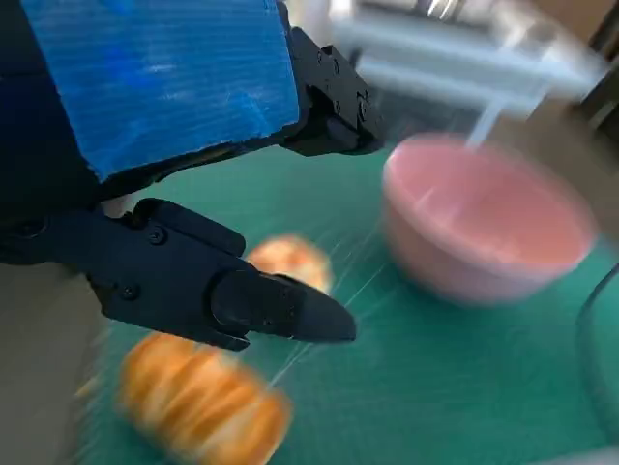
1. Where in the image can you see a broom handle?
There isn't a broom handle in this view.
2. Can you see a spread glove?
no
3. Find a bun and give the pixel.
(290, 263)
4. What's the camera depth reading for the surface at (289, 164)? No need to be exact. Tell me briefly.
About 52 cm.
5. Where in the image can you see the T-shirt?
I can't spot any T-shirt.
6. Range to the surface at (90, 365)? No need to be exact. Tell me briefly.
Around 27 cm.
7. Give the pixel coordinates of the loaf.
(202, 407)
